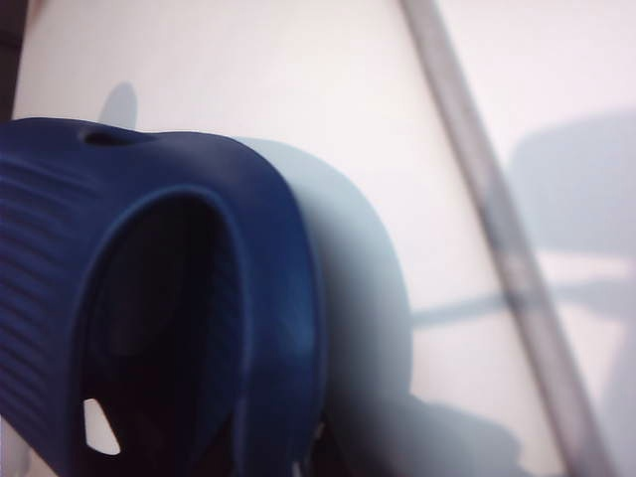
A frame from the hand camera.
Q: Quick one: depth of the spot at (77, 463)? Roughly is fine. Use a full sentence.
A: The distance from the camera to the spot at (77, 463) is 4 inches.
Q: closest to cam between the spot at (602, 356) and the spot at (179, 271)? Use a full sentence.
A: Between the spot at (602, 356) and the spot at (179, 271), the one closer to the camera is the spot at (602, 356).
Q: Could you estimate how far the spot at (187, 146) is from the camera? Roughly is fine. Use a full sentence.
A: The estimated depth of the spot at (187, 146) from the camera is 5 inches.
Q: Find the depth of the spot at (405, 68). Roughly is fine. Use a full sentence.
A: Along the camera's viewing axis, the spot at (405, 68) is 5 inches out.
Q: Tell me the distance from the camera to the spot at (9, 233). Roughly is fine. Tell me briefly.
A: The scene depth at the spot at (9, 233) is 4 inches.
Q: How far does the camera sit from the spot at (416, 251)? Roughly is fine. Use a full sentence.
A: The z-distance from the camera to the spot at (416, 251) is 4 inches.
